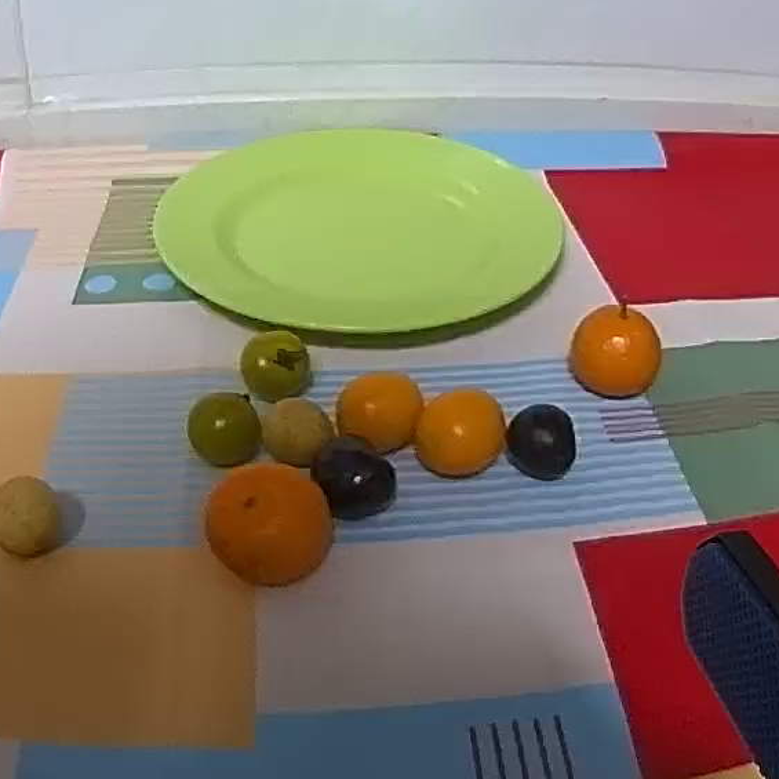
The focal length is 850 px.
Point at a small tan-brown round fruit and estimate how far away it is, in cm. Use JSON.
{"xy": [26, 513], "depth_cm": 27.4}
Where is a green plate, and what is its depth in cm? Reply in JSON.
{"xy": [363, 233], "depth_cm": 46.5}
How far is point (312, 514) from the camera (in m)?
0.265
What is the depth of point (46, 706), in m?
0.229
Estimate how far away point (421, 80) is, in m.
0.551
